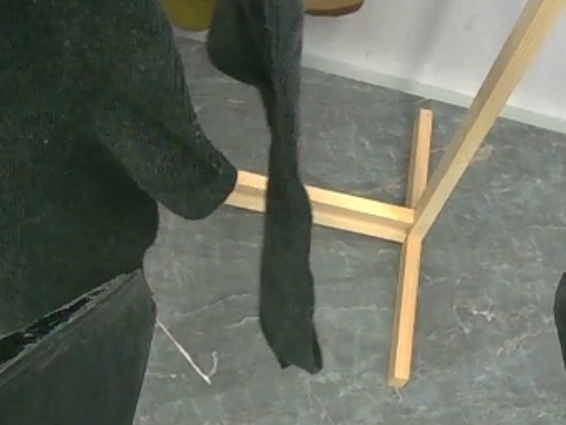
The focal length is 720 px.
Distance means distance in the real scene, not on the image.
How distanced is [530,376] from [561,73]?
0.310 m

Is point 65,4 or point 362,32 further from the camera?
point 362,32

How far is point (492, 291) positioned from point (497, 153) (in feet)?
0.506

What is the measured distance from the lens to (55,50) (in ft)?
0.642

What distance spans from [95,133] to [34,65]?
3.0 cm

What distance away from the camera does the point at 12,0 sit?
0.601ft

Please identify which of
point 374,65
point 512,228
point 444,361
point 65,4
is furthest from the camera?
point 374,65

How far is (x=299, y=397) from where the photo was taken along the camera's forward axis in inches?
22.08

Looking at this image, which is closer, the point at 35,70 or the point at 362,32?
the point at 35,70

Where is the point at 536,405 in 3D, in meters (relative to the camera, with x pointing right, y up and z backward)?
(0.212, -0.161, -0.579)

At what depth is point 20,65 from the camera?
0.198 metres

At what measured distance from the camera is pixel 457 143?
50.2cm

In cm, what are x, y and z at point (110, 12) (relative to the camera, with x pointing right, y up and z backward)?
(-4.3, 5.1, -18.6)

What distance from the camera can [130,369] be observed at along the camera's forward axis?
13.8 centimetres

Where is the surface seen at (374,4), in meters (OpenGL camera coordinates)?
(0.088, 0.199, -0.677)

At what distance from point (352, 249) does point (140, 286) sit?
1.621 feet

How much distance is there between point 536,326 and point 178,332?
30.8 cm

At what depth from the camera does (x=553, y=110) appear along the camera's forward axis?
74.1 centimetres

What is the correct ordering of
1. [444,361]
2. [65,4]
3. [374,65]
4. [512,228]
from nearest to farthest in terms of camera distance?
1. [65,4]
2. [444,361]
3. [512,228]
4. [374,65]

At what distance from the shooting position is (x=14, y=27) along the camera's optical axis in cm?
18.9

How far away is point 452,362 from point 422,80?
0.990ft

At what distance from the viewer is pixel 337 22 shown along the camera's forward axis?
701 millimetres

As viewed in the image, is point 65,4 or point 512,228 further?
point 512,228
